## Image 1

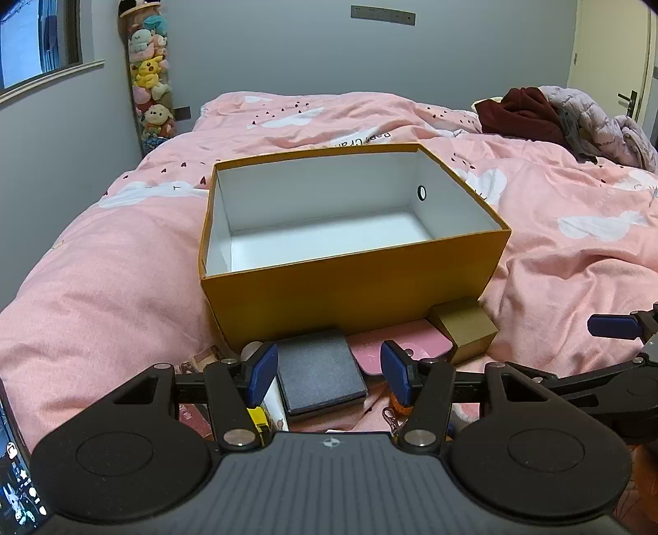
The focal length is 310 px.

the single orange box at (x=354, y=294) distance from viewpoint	0.271 m
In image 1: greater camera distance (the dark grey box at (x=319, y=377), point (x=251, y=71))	point (x=251, y=71)
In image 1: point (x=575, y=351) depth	0.234 m
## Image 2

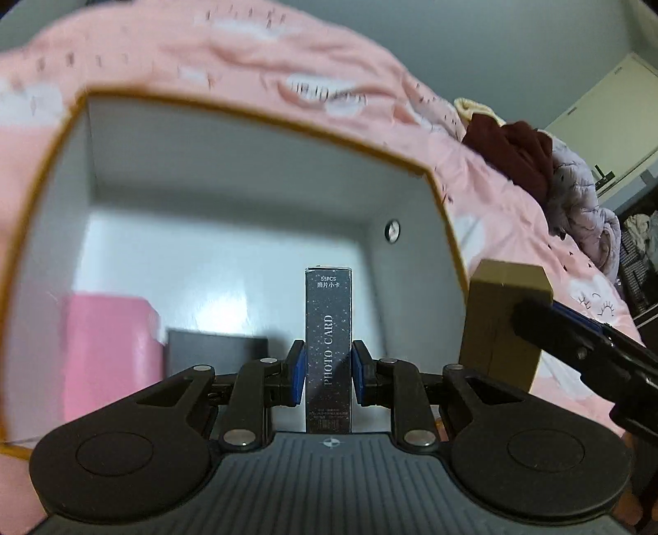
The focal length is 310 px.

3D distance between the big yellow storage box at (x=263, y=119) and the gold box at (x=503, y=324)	0.199 m
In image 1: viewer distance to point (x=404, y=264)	0.260 m
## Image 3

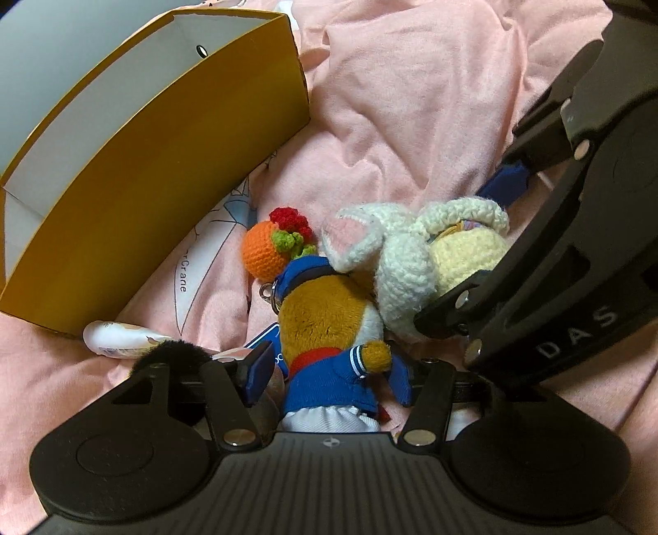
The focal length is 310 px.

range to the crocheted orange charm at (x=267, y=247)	0.199 m
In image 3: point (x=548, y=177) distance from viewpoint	0.124 m
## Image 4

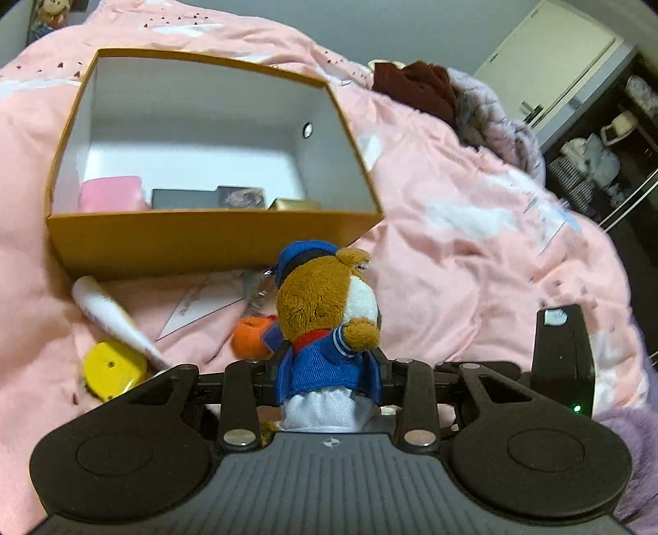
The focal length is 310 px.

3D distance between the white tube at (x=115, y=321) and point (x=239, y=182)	0.251 m
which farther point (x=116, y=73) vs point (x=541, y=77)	point (x=541, y=77)
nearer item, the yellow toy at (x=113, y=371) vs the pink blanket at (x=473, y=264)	the yellow toy
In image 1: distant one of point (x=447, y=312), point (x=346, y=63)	point (x=346, y=63)
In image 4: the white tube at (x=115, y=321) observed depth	0.192 m
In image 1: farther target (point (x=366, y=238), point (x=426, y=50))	point (x=426, y=50)
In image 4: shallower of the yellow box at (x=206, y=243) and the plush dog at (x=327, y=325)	the plush dog
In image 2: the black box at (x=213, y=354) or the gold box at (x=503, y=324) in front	the gold box
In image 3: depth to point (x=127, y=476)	0.039 m
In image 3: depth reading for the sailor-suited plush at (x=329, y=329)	0.136 m
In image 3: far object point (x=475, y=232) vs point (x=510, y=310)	point (x=475, y=232)
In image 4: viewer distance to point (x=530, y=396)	0.066 m
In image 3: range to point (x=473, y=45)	0.148 m
